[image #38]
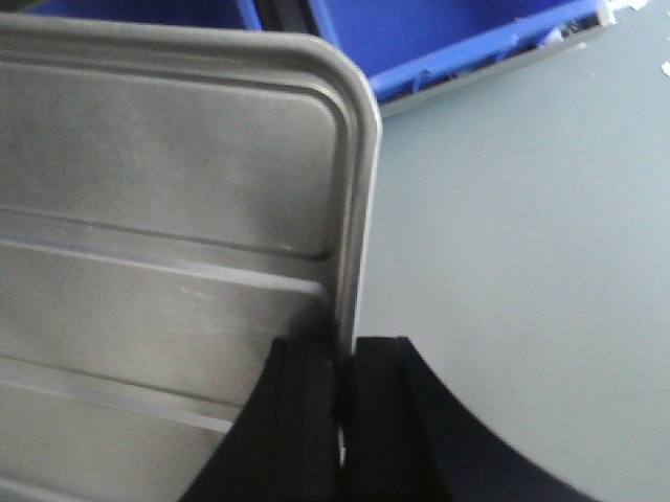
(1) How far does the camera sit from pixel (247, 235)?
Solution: That's 117 mm.
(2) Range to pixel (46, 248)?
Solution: That's 125 mm.
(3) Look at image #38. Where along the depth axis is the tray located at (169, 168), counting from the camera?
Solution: I'd estimate 116 mm.
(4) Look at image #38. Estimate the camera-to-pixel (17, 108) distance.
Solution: Close to 116 mm.
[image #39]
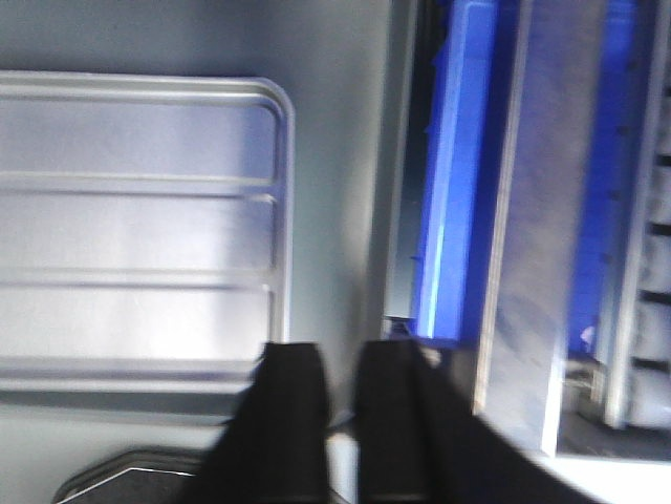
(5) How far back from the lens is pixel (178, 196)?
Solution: I'd say 233 mm.
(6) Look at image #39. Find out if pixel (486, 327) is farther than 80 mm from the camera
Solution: yes
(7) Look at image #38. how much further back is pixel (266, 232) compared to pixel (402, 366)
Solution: About 21 mm further away.
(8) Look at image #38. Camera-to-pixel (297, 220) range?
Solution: Around 116 mm.
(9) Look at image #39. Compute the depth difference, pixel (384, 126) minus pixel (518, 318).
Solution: Pixel (384, 126) sits 33 mm further back.
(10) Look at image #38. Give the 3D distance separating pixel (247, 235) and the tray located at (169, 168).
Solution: I get 23 mm.
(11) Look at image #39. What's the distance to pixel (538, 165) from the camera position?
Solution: Around 211 mm.
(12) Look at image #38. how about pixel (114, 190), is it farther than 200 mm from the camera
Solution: no
